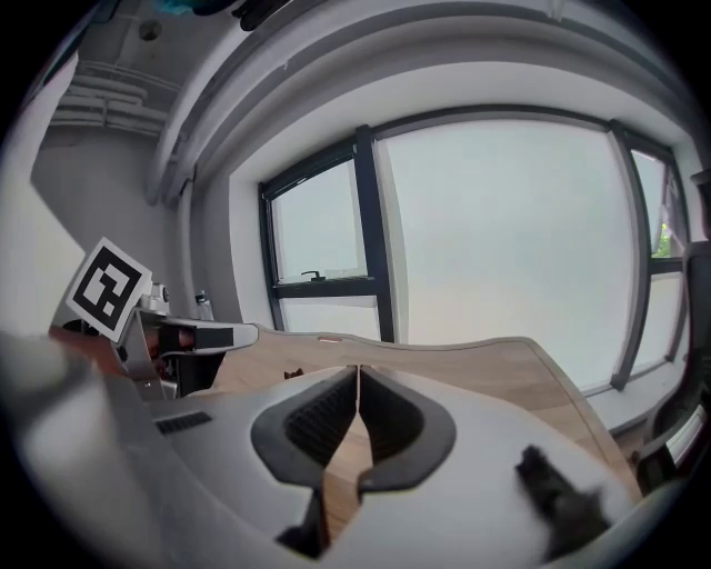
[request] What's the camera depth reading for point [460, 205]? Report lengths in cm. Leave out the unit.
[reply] 71.3
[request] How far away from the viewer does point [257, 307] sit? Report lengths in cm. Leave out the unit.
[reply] 113.5
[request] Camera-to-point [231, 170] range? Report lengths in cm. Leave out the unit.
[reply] 90.9
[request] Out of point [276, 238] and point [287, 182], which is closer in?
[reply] point [287, 182]
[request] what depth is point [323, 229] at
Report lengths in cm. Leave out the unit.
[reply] 104.9
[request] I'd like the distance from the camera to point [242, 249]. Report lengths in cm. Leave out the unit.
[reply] 105.4
